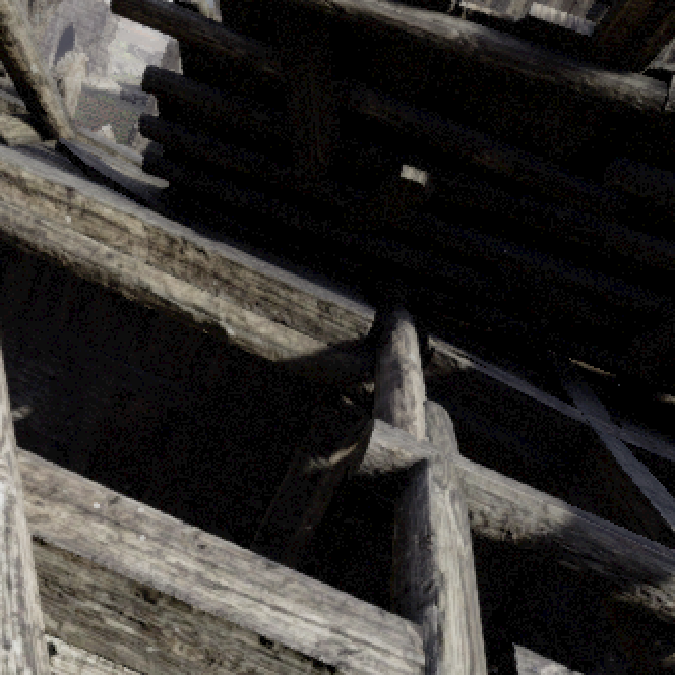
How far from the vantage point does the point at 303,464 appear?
675cm

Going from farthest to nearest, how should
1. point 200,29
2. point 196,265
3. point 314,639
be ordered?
point 196,265 → point 200,29 → point 314,639

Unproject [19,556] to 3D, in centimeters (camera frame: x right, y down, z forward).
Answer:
(-87, 59, 167)

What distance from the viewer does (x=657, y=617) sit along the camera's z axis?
4.23m

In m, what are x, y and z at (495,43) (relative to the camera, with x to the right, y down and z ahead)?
(0.92, -1.79, 4.09)

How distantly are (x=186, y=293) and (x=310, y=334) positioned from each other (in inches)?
49.0

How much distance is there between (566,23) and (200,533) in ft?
11.5

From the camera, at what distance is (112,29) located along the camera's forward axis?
5013 cm

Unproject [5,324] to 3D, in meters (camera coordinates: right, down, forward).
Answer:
(-5.03, -0.20, 9.20)

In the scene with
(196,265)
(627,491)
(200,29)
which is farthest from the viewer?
(196,265)

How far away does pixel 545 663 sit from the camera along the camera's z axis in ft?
9.61

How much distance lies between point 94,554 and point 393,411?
2616mm

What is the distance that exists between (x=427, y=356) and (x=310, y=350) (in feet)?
3.63

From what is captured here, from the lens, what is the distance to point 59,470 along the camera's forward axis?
2.55m

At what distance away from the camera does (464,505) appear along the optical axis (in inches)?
151

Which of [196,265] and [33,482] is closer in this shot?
[33,482]

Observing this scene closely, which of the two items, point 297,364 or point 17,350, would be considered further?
point 17,350

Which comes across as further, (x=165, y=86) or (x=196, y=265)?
(x=196, y=265)

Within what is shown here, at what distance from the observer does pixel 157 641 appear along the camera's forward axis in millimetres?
2349

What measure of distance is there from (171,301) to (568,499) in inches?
156

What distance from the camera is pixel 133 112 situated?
42.2 metres

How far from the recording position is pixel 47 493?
2.42 metres

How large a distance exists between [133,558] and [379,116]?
3729 mm
